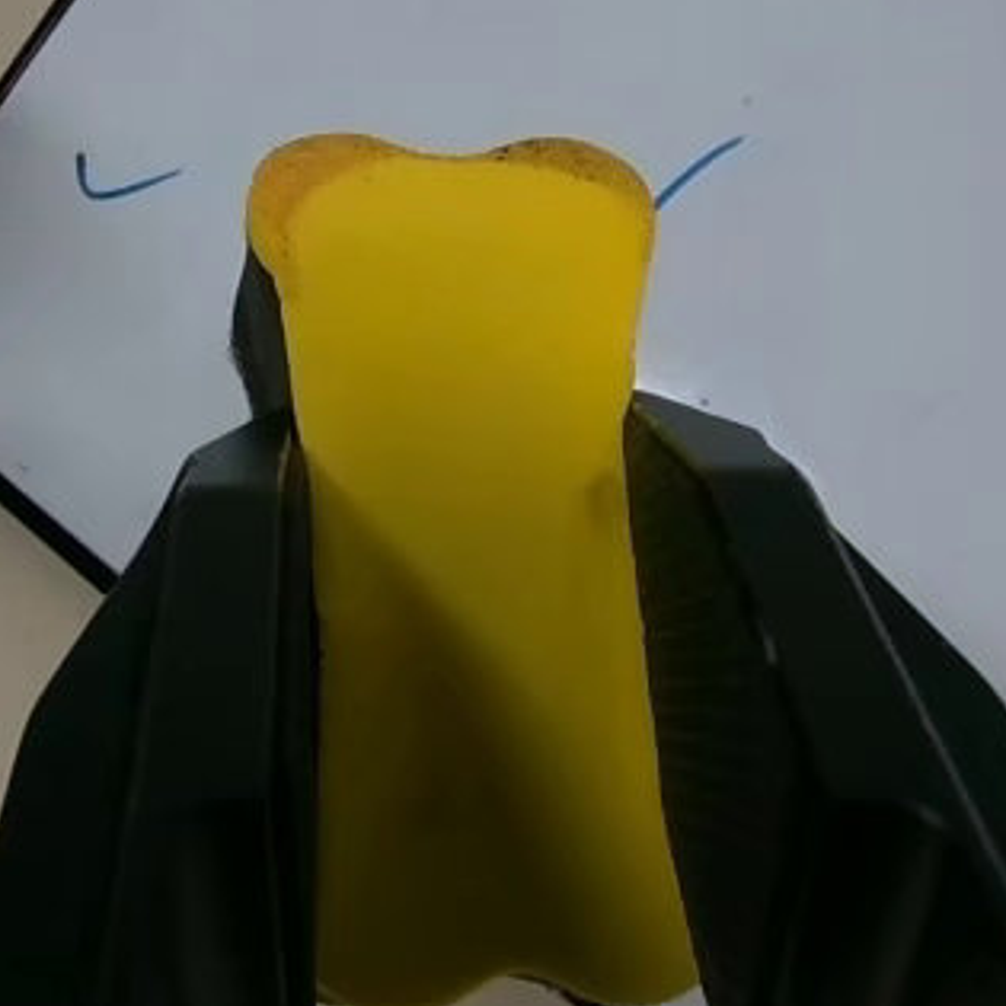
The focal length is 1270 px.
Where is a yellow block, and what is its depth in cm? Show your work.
Pixel: (458, 292)
Edge pixels: (448, 156), (493, 976)
Span in the image = √((493 - 448)² + (976 - 156)²) = 821 px
Actual span ≈ 5.9 cm
Depth = focal length × actual span / span in the image = 1270 × 5.9 / 821 = 9.1 cm
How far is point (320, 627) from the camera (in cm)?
8.8
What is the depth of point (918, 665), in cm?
6.7
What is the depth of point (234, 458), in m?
0.088
